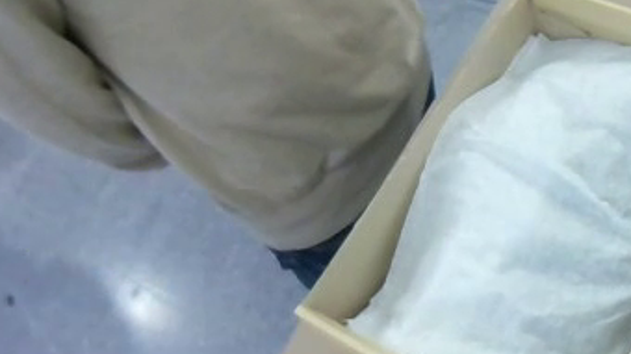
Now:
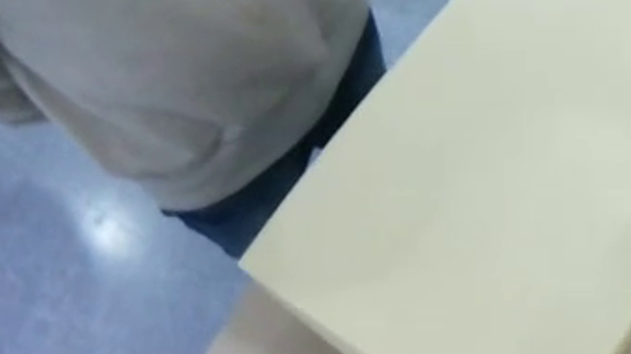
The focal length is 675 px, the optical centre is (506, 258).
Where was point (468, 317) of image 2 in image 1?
[496, 343]
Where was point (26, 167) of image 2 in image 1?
[60, 244]
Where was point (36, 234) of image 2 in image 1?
[73, 308]
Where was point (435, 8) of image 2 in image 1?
[446, 68]
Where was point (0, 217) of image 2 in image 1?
[37, 293]
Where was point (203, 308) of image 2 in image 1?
out of view
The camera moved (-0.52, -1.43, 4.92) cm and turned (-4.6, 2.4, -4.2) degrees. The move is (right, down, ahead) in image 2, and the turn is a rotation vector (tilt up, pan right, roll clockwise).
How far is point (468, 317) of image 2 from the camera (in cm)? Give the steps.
Match in image 1: (496, 343)
Lens distortion: small
With the camera's turn undone = (496, 343) rotated by (4.6, -2.4, 4.2) degrees = (464, 287)
Disparity in y = 287 − 317 = -30 px
Pixels from centre = 287 − 258 = 29 px
Depth = (focal length × move down − pixels from centre × move ahead) ÷ disparity = (675 × (-1.43) − 29 × 4.92) ÷ (-30) = (-965.25 − 142.68) ÷ (-30) = -1107.93 ÷ (-30) = 36.9 cm
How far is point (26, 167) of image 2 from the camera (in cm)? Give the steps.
Match in image 1: (60, 244)
Lens distortion: too large to triangulate
Depth by eye ≈ 171.3 cm
